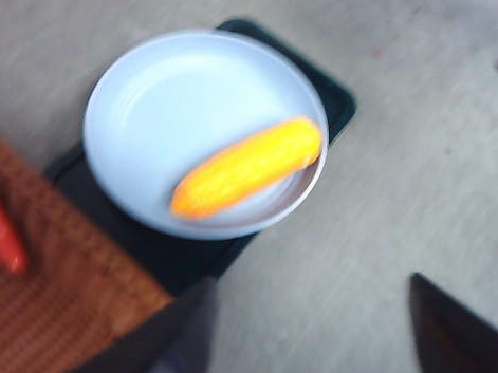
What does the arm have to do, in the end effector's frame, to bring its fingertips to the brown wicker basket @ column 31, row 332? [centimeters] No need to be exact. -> Left by 20 cm, down by 15 cm, forward by 17 cm
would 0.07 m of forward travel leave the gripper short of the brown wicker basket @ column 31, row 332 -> Yes
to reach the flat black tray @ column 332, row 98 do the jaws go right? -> Yes
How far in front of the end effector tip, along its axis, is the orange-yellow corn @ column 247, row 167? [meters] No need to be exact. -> 0.27 m
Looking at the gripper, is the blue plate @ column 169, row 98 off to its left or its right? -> Left
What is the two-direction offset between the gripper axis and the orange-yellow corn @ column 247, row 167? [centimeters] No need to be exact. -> Left by 6 cm, down by 6 cm
